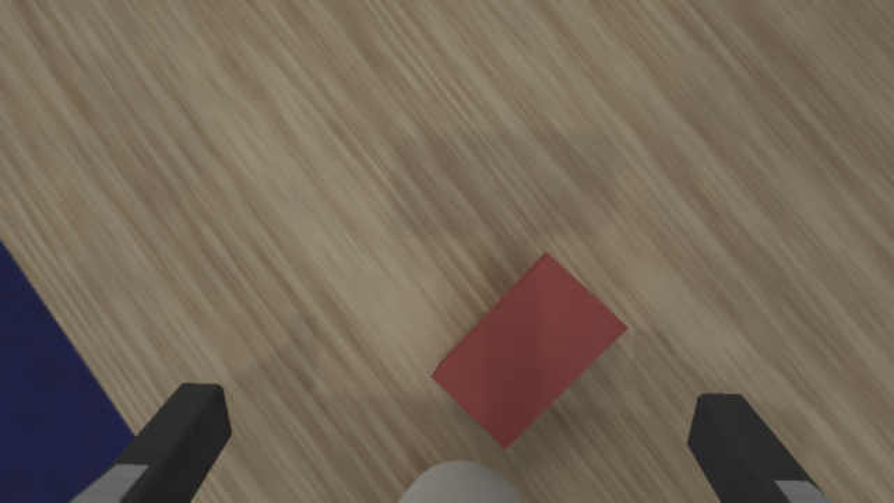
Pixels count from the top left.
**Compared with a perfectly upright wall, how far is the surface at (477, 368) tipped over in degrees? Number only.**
90

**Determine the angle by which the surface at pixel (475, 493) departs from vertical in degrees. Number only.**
4

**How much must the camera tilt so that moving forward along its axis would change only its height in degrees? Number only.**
8

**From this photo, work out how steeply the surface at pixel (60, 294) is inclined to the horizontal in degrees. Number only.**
0

